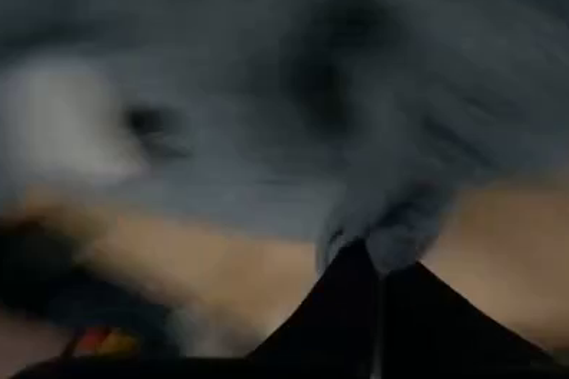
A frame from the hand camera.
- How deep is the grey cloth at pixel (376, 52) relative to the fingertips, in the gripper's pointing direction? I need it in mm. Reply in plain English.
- Counting only the direction the gripper points, the grey cloth at pixel (376, 52) is ahead of the jaw tips by 11 millimeters.
